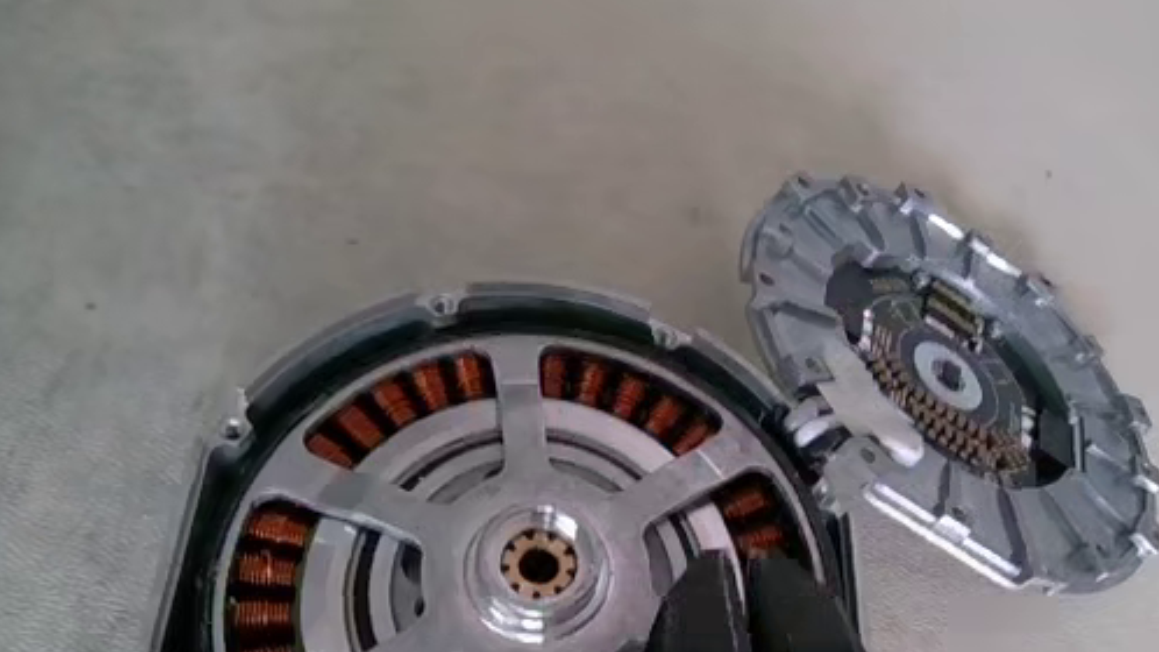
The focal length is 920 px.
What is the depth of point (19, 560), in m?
0.13
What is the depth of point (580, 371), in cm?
13.8
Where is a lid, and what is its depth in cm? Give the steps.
Pixel: (957, 410)
Edge pixels: (743, 255), (1155, 551)
Apparent size = sqrt((1155 - 743)^2 + (551 - 255)^2) = 507 px
True size: about 8.9 cm
Depth = focal length * true size / apparent size = 920 * 8.9 / 507 = 16.1 cm
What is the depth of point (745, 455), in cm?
12.7
